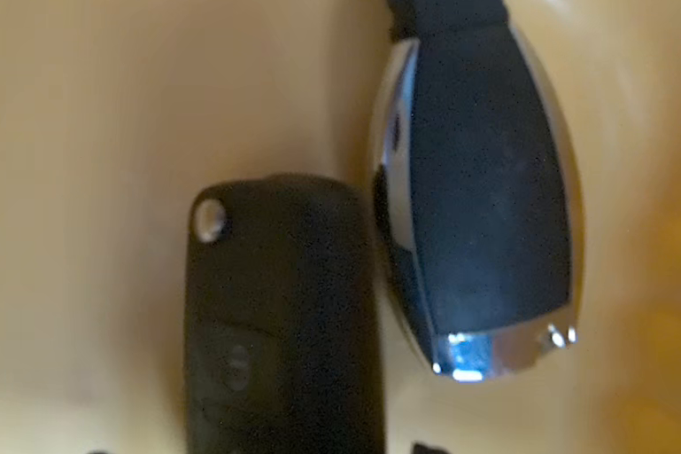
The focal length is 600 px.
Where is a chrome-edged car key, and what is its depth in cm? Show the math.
Pixel: (478, 191)
Endpoints: (374, 163), (563, 127)
Size in the image = sqrt((563 - 374)^2 + (163 - 127)^2) = 192 px
True size: about 3.1 cm
Distance from the camera = focal length * true size / size in the image = 600 * 3.1 / 192 = 9.7 cm
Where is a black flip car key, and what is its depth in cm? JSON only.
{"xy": [280, 385], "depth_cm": 8.4}
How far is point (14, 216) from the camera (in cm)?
10.8
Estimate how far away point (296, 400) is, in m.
0.083
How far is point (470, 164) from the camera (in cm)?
9.9
